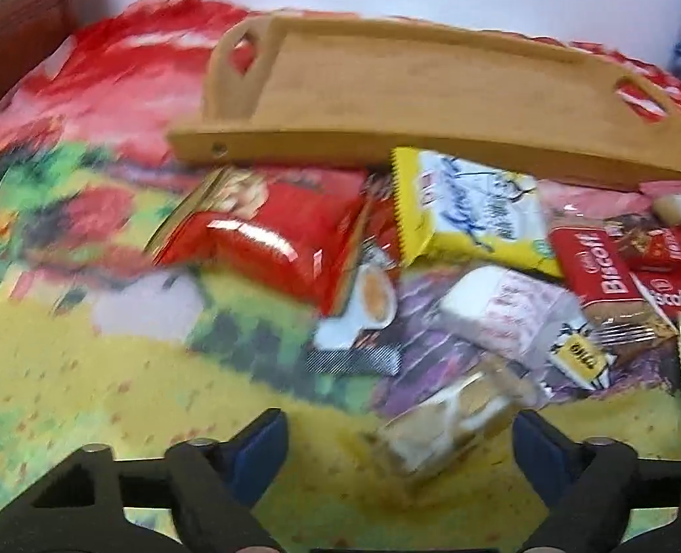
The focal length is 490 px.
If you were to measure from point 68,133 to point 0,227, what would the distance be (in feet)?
0.35

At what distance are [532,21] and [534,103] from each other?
16.42 inches

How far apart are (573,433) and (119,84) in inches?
16.82

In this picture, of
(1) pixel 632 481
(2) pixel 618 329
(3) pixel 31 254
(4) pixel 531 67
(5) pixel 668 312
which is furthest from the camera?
(4) pixel 531 67

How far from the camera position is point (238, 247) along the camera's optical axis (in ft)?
0.65

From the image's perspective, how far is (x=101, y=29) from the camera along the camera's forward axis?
554 mm

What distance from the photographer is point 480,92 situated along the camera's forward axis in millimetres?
355

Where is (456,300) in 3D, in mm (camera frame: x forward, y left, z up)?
(196, -47, -10)

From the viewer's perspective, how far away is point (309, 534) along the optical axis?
0.15 m

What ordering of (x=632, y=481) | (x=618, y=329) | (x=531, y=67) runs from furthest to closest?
(x=531, y=67)
(x=618, y=329)
(x=632, y=481)

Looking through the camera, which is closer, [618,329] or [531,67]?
[618,329]

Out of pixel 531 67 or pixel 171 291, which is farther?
pixel 531 67

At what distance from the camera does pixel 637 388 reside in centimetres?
18.5

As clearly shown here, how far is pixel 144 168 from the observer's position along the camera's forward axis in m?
0.28

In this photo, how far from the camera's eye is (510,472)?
0.17 m

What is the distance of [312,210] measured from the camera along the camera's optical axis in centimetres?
20.3

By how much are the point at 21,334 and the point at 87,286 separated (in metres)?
0.04

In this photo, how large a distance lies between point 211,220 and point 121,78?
295mm

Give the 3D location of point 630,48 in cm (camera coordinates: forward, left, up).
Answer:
(64.9, -46.9, 39.2)

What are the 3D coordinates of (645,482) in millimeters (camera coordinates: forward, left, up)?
(76, -59, -40)

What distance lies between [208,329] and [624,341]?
0.584 ft

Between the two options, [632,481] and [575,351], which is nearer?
[632,481]

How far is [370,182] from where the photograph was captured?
0.870 feet
